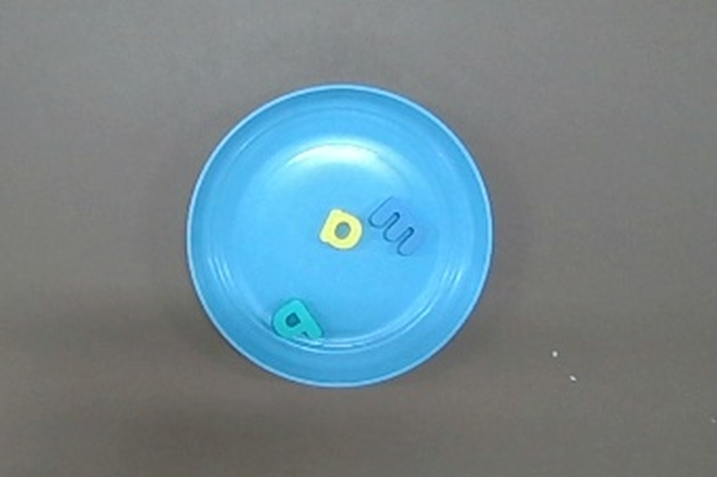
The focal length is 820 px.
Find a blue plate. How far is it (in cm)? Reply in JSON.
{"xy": [339, 299], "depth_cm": 55.2}
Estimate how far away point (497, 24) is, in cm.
53.5
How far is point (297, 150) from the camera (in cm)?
53.8
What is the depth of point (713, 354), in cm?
56.4
